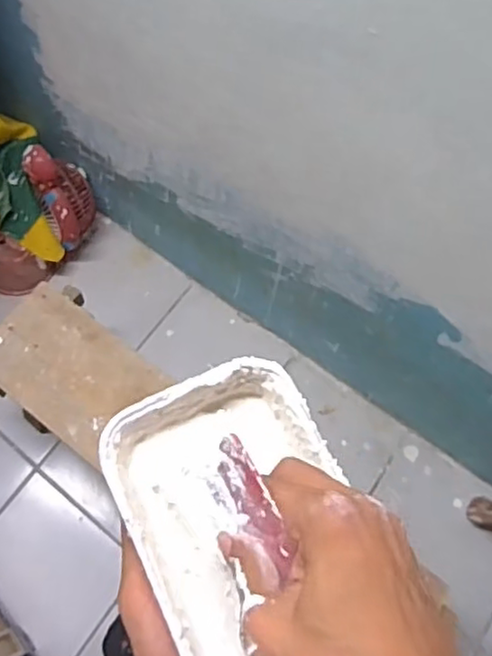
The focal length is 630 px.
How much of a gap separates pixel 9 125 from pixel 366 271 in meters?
0.842

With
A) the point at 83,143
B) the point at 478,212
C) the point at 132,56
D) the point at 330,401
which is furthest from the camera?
the point at 330,401

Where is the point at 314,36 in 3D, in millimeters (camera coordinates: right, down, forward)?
(81, -348, 713)

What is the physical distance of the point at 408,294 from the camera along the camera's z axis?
1.042 m

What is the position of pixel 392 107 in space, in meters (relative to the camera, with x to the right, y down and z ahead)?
(0.171, -0.264, 0.735)

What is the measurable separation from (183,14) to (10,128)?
694 mm

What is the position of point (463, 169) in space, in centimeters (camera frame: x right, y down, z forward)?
(25.4, -19.3, 75.5)

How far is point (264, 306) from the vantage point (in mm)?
1372

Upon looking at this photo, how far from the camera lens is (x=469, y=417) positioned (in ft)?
4.141

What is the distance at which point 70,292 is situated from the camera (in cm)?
118.9

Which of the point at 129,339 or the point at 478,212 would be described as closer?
the point at 478,212

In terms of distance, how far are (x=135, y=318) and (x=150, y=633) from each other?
3.846 ft

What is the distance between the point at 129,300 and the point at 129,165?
0.361 m

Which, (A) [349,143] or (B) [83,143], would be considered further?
(B) [83,143]

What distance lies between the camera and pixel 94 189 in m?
1.418

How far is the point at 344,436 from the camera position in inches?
54.92

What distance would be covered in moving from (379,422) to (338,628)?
122.3 cm

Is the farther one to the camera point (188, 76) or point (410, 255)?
point (410, 255)

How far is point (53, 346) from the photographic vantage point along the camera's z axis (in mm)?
981

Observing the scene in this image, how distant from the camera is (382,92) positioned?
28.56 inches

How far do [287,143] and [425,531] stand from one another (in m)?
0.877

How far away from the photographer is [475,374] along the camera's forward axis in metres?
1.120

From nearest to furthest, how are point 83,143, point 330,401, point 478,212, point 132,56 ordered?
point 478,212, point 132,56, point 83,143, point 330,401
